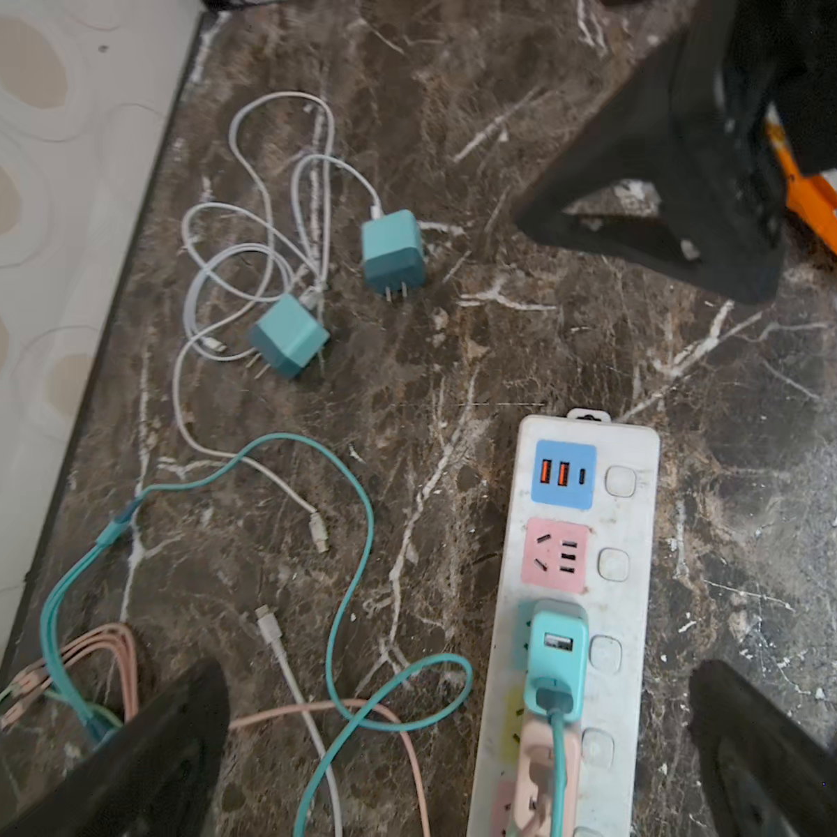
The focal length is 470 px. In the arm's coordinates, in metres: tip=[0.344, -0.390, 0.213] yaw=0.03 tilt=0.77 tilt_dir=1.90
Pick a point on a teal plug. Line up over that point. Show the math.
Teal plug: at (555, 656)
Spot straight below the gripper: (533, 614)
Gap right in the image ≈ 0.009 m
Gap up in the image ≈ -0.016 m
Image right, in the arm's axes = (cos(yaw), sin(yaw)) = (cos(0.03), sin(0.03)) = (1.000, 0.030)
Image up, in the arm's axes = (-sin(yaw), cos(yaw)) = (-0.030, 1.000)
Move = gap right × image right + gap up × image up = 0.009 × (1.000, 0.030) + (-0.016) × (-0.030, 1.000) = (0.009, -0.016) m
Goal = tip + move = (0.344, -0.390) + (0.009, -0.016) = (0.353, -0.406) m
Distance to move = √(0.009² + (-0.016)²) = 0.018 m
Lined up before moving (within 0.02 m)? 0.018 < 0.02, so yes
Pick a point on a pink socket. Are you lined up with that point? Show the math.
Pink socket: at (555, 556)
Spot straight below the gripper: (533, 614)
Gap right in the image ≈ 0.008 m
Gap up in the image ≈ 0.024 m
Image right, in the arm's axes = (cos(yaw), sin(yaw)) = (cos(0.03), sin(0.03)) = (1.000, 0.030)
Image up, in the arm's axes = (-sin(yaw), cos(yaw)) = (-0.030, 1.000)
Move = gap right × image right + gap up × image up = 0.008 × (1.000, 0.030) + 0.024 × (-0.030, 1.000) = (0.007, 0.024) m
Goal = tip + move = (0.344, -0.390) + (0.007, 0.024) = (0.351, -0.366) m
Distance to move = √(0.007² + 0.024²) = 0.025 m
Lined up (within 0.02 m)? 0.025 ≥ 0.02, so no
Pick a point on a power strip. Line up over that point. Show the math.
Power strip: at (630, 522)
Spot straight below the gripper: (533, 614)
Gap right in the image ≈ 0.049 m
Gap up in the image ≈ 0.040 m
Image right, in the arm's axes = (cos(yaw), sin(yaw)) = (cos(0.03), sin(0.03)) = (1.000, 0.030)
Image up, in the arm's axes = (-sin(yaw), cos(yaw)) = (-0.030, 1.000)
Move = gap right × image right + gap up × image up = 0.049 × (1.000, 0.030) + 0.040 × (-0.030, 1.000) = (0.048, 0.041) m
Goal = tip + move = (0.344, -0.390) + (0.048, 0.041) = (0.392, -0.349) m
Distance to move = √(0.048² + 0.041²) = 0.063 m
Lined up before moving (within 0.02 m)? 0.063 ≥ 0.02, so no
